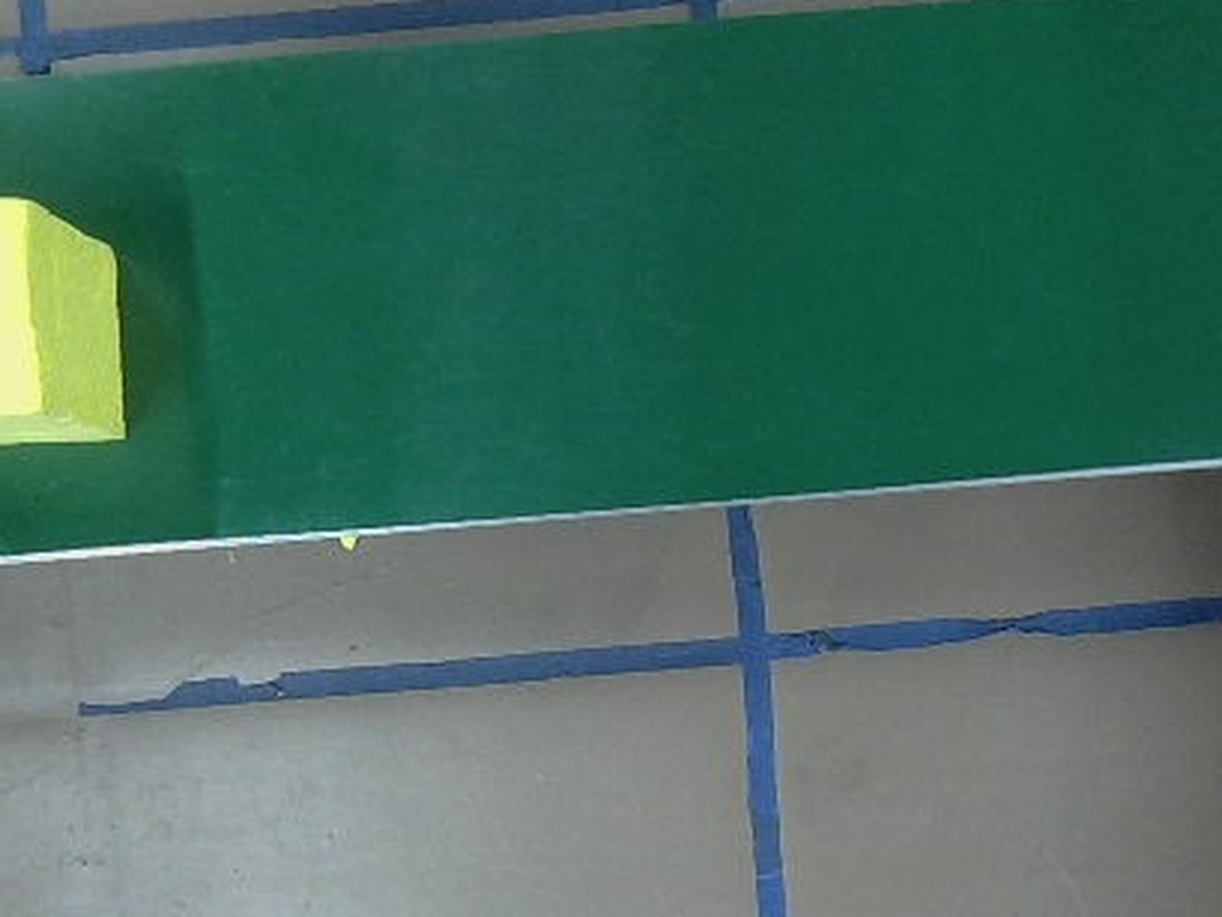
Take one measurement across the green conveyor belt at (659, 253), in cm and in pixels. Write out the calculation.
Physical span ≈ 14.9 cm
Edges: (641, 27), (679, 504)
Span in the image = sqrt((679 - 641)^2 + (504 - 27)^2) = 479 px
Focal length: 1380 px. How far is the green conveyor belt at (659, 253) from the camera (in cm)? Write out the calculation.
Depth = focal length * physical span / span in the image = 1380 * 14.9 / 479 = 42.9 cm
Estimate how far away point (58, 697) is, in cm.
51.5
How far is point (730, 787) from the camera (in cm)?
51.6
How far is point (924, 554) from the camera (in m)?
0.511
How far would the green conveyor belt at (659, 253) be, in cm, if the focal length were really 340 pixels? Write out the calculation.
Depth = focal length * physical span / span in the image = 340 * 14.9 / 479 = 10.6 cm
